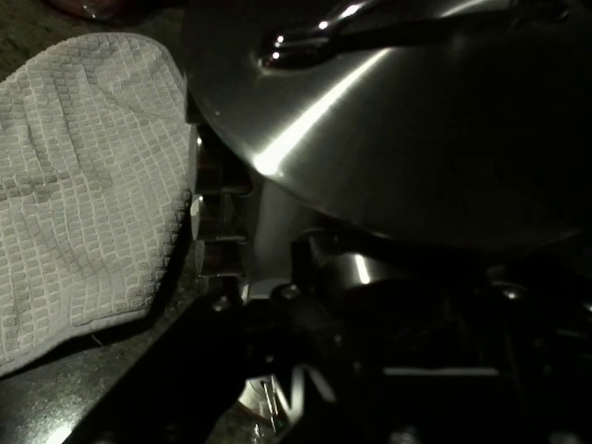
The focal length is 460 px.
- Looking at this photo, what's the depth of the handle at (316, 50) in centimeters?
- Roughly 14.7 cm from the viewpoint.
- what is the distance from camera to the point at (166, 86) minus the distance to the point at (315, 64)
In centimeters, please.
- About 45.9 cm.
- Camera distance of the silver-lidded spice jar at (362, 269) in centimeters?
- Looks like 13.7 cm.
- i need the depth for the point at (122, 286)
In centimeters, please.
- 42.4 cm or so.
